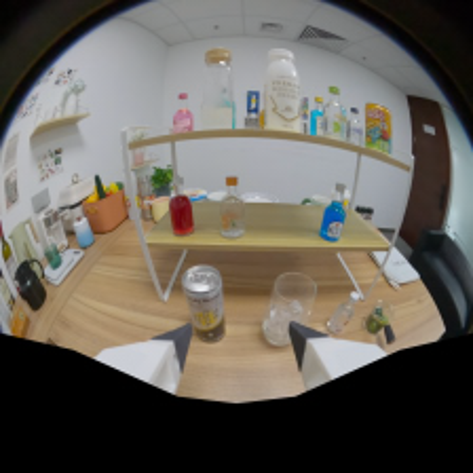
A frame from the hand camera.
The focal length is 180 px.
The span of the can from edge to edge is 2 inches.
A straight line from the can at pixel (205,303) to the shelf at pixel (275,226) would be 7 inches long.
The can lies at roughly 9 inches from the camera.
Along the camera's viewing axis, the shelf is 13 inches out.
